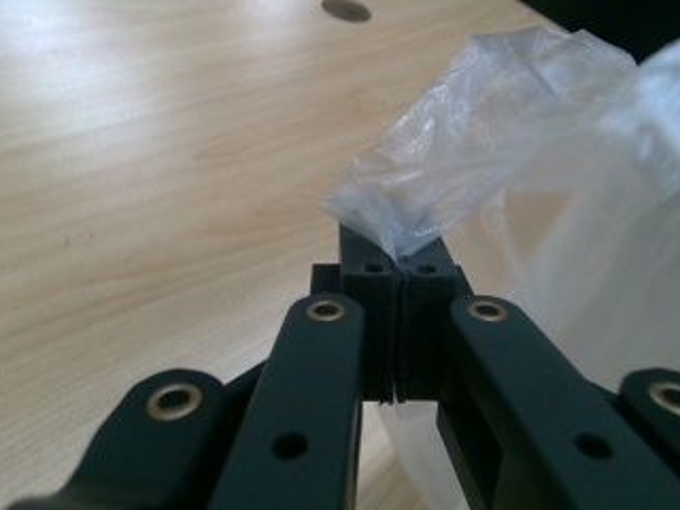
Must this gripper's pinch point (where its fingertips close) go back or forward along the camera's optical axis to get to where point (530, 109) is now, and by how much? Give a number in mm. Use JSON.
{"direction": "forward", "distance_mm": 36}

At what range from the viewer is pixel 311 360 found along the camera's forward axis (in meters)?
0.067

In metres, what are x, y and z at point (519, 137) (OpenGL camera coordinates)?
(0.056, 0.037, -0.141)

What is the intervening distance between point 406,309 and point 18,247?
203 mm

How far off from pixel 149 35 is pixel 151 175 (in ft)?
0.497

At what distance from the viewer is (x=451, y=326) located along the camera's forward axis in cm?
7.8

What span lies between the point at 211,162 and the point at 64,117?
88mm

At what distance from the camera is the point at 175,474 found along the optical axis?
51 mm

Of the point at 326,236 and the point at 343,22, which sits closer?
the point at 326,236

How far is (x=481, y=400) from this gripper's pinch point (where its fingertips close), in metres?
0.050

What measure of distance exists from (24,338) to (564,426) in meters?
0.205

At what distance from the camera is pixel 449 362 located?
3.30 inches

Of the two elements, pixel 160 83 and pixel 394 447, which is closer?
pixel 394 447

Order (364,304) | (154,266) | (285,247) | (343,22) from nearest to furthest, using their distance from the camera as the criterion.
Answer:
(364,304) → (154,266) → (285,247) → (343,22)

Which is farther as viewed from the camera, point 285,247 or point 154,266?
point 285,247

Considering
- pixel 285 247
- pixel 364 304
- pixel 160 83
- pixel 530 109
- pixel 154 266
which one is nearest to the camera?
pixel 364 304

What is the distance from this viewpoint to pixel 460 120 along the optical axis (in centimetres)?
14.3

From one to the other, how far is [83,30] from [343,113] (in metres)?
0.193

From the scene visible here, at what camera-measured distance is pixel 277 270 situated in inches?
9.22

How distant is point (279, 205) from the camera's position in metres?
0.263

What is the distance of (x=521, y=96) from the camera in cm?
14.4

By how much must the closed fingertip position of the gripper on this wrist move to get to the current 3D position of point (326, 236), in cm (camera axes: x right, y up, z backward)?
(-1.5, 0.5, -14.8)

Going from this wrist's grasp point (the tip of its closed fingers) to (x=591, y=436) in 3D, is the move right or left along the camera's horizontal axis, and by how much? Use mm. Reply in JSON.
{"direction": "right", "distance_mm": 21}

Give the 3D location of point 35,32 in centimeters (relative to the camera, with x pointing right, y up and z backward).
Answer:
(-20.6, 15.0, -31.5)

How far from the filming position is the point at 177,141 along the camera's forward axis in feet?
0.912

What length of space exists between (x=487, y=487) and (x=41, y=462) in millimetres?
163

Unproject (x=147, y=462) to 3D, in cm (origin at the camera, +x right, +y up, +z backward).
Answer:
(-2.2, -2.3, -5.2)
